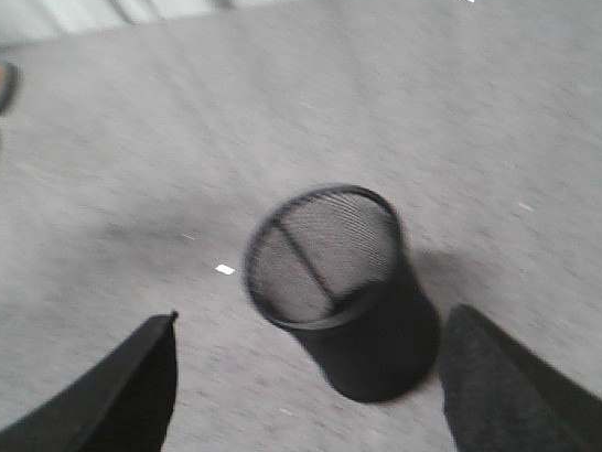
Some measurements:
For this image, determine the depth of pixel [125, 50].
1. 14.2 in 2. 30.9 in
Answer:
2. 30.9 in
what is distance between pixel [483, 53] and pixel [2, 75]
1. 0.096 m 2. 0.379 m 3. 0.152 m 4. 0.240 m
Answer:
2. 0.379 m
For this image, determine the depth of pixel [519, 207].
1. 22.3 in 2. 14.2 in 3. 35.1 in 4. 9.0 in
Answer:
2. 14.2 in
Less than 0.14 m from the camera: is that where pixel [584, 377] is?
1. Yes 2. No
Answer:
2. No
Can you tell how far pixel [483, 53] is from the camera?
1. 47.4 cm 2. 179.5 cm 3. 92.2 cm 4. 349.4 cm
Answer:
1. 47.4 cm
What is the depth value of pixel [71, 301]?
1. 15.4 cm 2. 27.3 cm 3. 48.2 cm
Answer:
3. 48.2 cm
